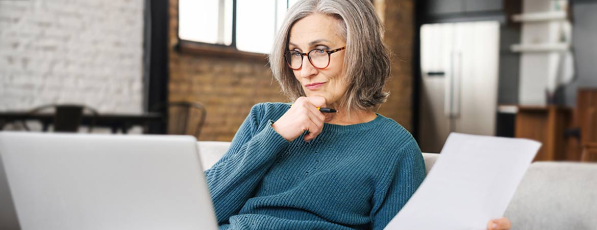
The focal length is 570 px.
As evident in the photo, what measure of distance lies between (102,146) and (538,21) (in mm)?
6288

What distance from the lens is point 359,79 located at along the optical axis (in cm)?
124

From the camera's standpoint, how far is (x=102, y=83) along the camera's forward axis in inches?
150

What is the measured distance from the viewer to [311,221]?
3.59 ft

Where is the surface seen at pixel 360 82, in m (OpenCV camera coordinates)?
(0.14, -0.07, 1.25)

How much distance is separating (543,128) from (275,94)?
279 centimetres

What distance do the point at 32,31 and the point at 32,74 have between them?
10.2 inches

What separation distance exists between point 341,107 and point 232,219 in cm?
35

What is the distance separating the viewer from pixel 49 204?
0.82 metres

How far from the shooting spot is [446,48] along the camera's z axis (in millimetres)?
6574

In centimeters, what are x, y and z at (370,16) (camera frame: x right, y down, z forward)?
(16, -21, 123)

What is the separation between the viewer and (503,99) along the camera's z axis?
6.50 metres

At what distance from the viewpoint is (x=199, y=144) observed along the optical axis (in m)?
1.60

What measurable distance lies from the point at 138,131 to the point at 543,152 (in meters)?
4.20

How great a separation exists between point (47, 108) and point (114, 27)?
2.57 feet

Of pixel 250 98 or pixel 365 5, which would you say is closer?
pixel 365 5

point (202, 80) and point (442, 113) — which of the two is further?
point (442, 113)

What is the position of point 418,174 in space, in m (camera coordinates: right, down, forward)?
(0.24, 0.12, 1.15)

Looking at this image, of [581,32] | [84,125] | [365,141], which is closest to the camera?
[365,141]

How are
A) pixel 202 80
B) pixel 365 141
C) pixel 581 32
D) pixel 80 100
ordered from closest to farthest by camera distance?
pixel 365 141 → pixel 80 100 → pixel 202 80 → pixel 581 32

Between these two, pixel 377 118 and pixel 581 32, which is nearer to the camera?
pixel 377 118

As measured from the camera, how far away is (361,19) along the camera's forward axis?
1.22m

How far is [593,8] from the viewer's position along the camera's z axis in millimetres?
6180
